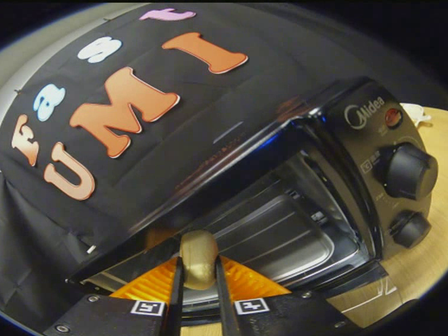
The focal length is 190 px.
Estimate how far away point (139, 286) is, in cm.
9.7
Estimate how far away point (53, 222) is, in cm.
109.5
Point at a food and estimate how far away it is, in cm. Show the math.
Location: (199, 258)
Opposite edges: (180, 260), (216, 260)
Apparent size = 216 − 180 = 36 px
Real size ≈ 2.6 cm
Depth = focal length × real size / apparent size = 190 × 2.6 / 36 = 13.7 cm
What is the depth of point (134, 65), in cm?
54.3
